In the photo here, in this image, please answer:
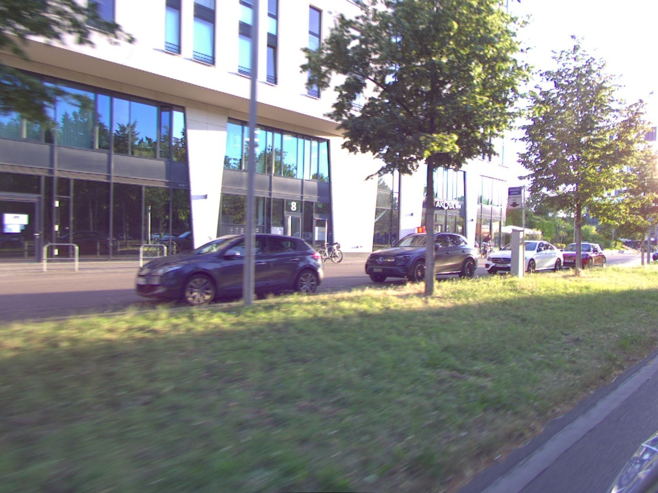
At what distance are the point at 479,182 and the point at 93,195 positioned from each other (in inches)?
1181

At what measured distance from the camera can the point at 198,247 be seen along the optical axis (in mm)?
9148

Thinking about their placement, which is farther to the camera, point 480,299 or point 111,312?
point 480,299

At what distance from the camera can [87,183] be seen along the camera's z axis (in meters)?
16.4

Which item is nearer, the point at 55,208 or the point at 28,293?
the point at 28,293

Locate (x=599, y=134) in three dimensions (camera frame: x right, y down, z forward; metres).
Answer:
(9.98, -3.98, 15.05)

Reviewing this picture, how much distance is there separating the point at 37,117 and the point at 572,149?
51.7 feet

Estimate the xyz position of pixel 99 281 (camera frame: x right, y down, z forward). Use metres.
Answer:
(-6.33, 0.93, 11.23)

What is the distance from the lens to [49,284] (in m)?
10.3

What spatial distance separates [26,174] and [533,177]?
19018mm

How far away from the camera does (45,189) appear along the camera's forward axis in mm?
15477

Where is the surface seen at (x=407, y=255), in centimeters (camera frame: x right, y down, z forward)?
(235, 26, 1229)

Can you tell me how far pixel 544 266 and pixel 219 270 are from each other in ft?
49.2

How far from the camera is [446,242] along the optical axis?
45.4 feet

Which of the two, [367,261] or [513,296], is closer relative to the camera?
[513,296]

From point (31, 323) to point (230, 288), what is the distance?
3.46 metres

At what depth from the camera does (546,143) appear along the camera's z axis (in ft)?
53.7

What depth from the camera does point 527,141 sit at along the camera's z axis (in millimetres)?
16525

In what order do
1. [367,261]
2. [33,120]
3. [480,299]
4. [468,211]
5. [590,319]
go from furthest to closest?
[468,211] → [367,261] → [480,299] → [590,319] → [33,120]

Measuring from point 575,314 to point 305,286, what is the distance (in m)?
5.39

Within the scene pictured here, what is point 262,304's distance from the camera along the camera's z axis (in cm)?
739

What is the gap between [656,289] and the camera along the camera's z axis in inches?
447

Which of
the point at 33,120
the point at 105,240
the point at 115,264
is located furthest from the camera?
the point at 105,240
